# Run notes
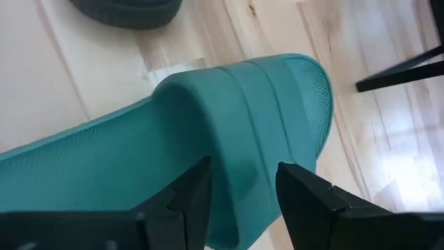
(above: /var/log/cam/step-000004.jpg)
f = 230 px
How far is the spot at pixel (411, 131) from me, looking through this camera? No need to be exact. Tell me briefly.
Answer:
11 inches from the camera.
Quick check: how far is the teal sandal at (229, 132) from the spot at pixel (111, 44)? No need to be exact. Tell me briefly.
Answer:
They're about 4 inches apart.
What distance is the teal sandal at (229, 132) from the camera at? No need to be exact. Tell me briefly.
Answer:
Roughly 4 inches from the viewpoint.
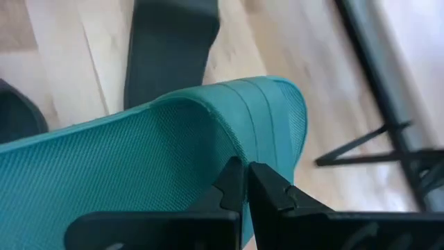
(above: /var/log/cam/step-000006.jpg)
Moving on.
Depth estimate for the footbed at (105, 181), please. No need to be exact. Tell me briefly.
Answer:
The camera is 5 inches from the footbed at (105, 181).
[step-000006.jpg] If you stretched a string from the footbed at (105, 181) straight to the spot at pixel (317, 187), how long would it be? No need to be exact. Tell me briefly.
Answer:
Looks like 11 inches.
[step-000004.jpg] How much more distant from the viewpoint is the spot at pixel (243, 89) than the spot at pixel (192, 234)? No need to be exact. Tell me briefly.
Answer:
Close to 2 inches.
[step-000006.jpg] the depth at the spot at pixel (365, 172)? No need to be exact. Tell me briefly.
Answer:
It's roughly 15 inches from the lens.
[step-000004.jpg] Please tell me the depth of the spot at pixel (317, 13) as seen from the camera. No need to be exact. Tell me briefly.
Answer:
Looks like 9 inches.
